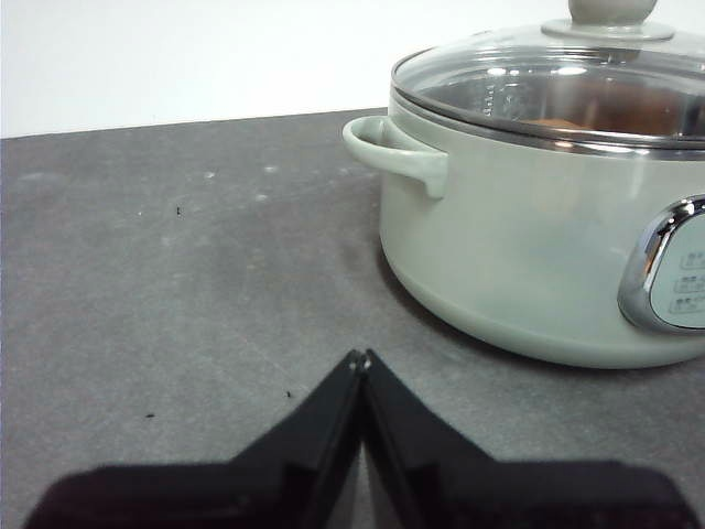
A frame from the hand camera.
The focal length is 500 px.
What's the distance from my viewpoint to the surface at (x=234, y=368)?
Approx. 29.1 cm
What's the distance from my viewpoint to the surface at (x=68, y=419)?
Approx. 26.2 cm
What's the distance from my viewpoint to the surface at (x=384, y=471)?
Approx. 9.2 cm
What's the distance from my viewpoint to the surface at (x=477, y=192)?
Approx. 23.8 cm
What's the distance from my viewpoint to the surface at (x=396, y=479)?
Approx. 8.1 cm
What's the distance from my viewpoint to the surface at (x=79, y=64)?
Approx. 62.8 cm
